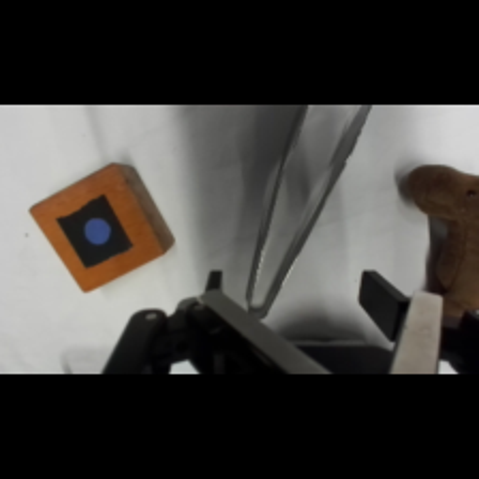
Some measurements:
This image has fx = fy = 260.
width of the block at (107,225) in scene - 0.095m
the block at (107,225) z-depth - 0.231m
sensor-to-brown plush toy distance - 0.223m
